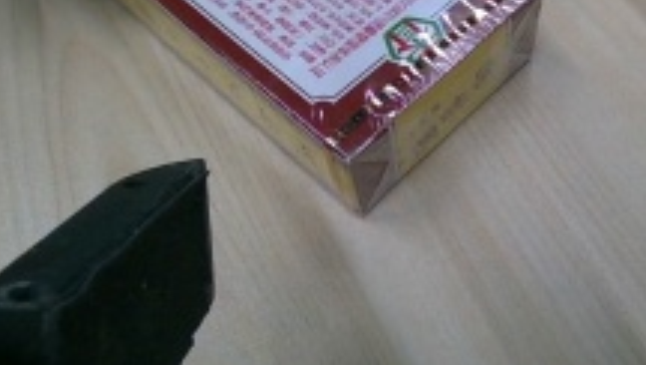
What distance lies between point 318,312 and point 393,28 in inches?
2.35

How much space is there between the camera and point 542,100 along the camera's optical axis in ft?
0.48

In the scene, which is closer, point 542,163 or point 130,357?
point 130,357

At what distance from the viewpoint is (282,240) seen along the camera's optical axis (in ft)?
0.47

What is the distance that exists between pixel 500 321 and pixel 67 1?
142mm

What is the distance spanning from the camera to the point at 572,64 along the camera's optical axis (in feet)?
0.50

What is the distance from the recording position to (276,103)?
0.13 m

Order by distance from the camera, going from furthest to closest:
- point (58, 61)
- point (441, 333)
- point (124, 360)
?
point (58, 61), point (441, 333), point (124, 360)

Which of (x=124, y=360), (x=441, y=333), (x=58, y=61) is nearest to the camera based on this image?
(x=124, y=360)

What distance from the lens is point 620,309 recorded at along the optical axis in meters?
0.12

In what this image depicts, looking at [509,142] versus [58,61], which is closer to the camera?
[509,142]

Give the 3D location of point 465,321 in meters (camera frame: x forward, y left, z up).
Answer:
(0.128, -0.028, -0.028)

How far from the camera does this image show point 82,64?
0.17 m

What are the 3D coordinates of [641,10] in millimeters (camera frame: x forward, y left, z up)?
(155, -82, 44)

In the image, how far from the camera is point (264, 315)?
5.34 inches

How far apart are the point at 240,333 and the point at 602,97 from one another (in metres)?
0.10

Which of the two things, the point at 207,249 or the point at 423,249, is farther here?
the point at 423,249

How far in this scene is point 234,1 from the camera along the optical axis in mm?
141

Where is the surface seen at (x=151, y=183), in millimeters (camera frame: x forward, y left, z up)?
(86, 21, 0)

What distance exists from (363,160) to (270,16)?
1.50 inches

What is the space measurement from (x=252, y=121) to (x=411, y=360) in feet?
0.22

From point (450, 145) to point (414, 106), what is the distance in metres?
0.03

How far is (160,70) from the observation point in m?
0.17
